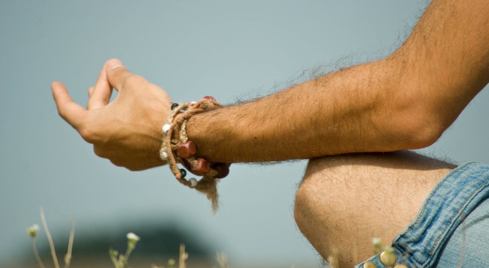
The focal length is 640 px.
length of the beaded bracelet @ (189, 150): 11.3 cm
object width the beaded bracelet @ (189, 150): 7.9 cm
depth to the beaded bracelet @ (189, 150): 61.8 cm
